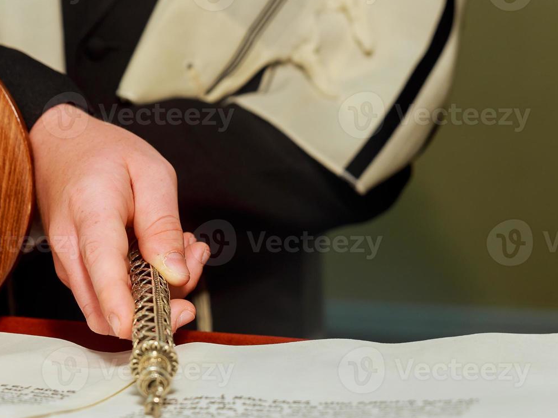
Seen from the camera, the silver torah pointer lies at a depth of 527 millimeters.
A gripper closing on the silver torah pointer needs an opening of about 21 millimeters.
